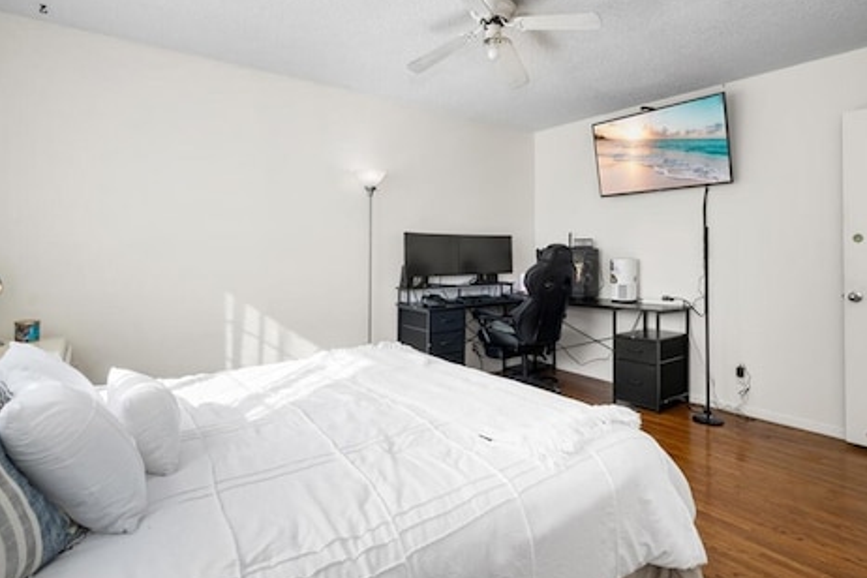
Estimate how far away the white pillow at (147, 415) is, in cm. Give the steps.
Edges: (113, 367), (175, 471)
Physical size: about 31.3 cm
Size in pixels = sqrt((175 - 113)^2 + (471 - 367)^2) = 121 px
Focal length: about 480 px
Depth = focal length * physical size / size in pixels = 480 * 31.3 / 121 = 124.2 cm
